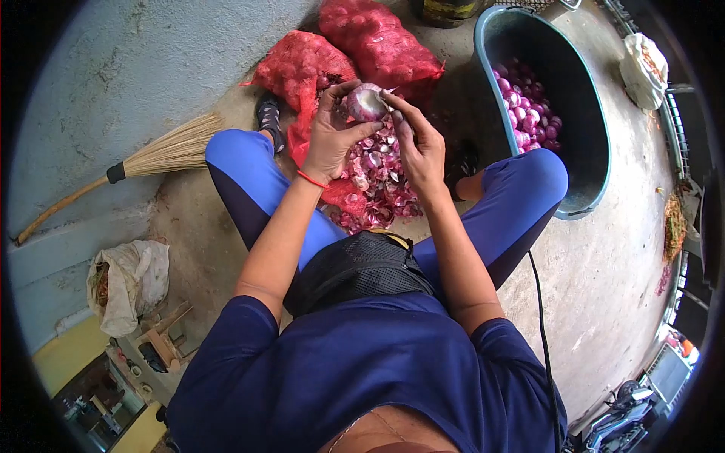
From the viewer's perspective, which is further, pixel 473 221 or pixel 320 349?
pixel 473 221

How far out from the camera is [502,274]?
0.357 metres

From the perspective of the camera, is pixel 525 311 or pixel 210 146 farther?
pixel 525 311

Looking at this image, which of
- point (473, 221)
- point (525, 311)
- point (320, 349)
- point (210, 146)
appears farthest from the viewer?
point (525, 311)

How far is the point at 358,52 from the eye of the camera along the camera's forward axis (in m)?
0.599

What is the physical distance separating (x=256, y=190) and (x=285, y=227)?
0.271 feet

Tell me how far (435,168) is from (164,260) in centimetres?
124.2

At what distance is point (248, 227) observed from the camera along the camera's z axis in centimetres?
36.3

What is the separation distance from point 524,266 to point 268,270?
954 millimetres

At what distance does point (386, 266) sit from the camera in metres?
0.320

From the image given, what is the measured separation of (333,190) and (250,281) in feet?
1.493

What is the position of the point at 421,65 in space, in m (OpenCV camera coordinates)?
(0.159, -0.450, 0.519)

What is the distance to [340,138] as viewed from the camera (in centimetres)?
28.0

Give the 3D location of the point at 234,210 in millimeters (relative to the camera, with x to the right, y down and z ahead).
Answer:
(-219, -29, 350)

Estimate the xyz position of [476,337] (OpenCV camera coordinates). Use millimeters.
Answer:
(140, 137, 242)

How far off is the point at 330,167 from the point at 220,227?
2.570 feet

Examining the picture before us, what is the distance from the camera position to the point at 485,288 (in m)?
0.314

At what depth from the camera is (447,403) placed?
0.146 metres

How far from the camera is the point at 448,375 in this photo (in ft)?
0.580

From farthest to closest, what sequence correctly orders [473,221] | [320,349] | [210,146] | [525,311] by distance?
[525,311] → [473,221] → [210,146] → [320,349]

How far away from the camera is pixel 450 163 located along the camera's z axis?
2.340ft

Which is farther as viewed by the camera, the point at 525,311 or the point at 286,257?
the point at 525,311

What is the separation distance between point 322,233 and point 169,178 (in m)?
0.970
